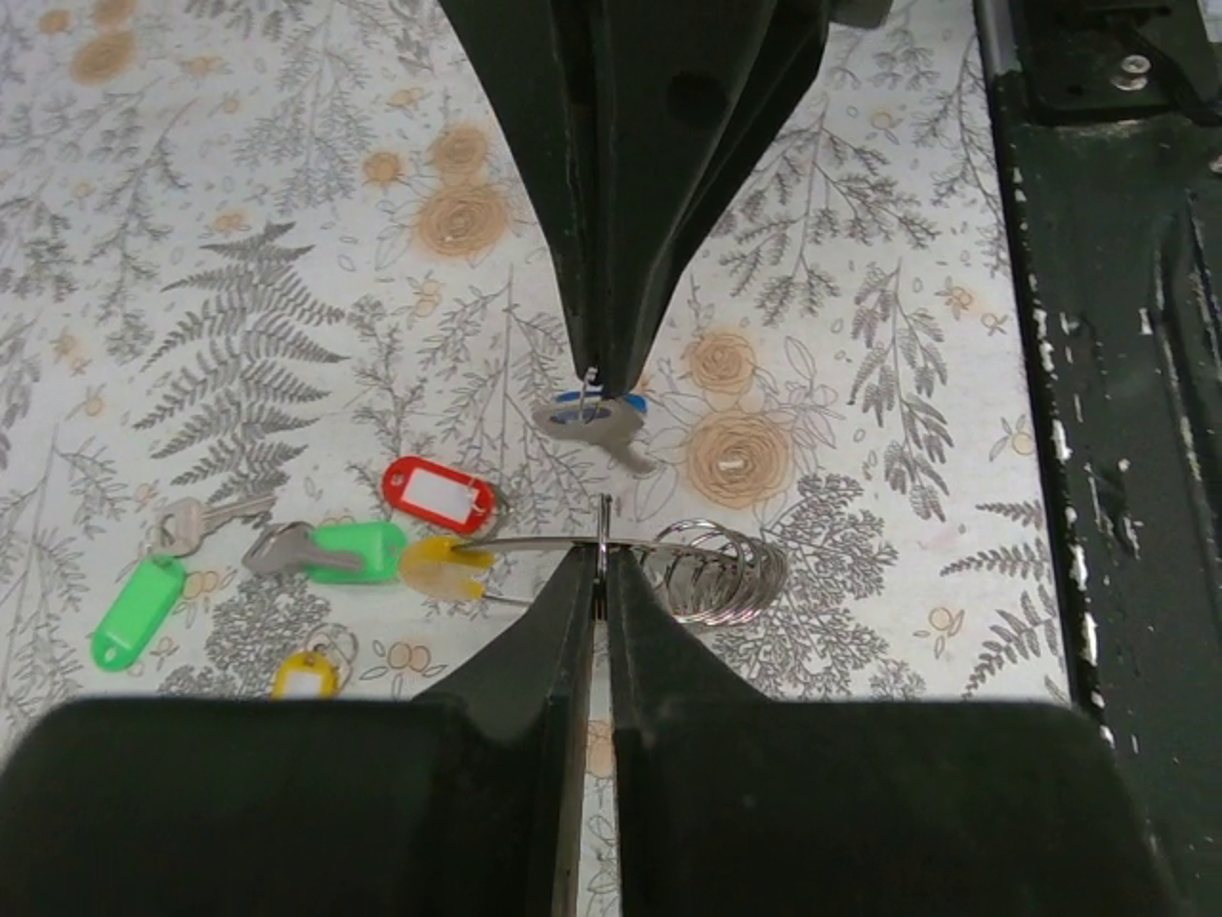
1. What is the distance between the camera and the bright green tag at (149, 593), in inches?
11.5 inches
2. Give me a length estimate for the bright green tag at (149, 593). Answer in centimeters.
4.9 centimeters
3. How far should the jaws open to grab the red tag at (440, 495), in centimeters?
2.1 centimeters
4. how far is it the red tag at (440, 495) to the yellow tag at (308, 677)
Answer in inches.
3.2 inches
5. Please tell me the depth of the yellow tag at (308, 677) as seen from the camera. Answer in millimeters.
270 millimeters
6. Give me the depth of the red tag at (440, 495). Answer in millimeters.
290 millimeters
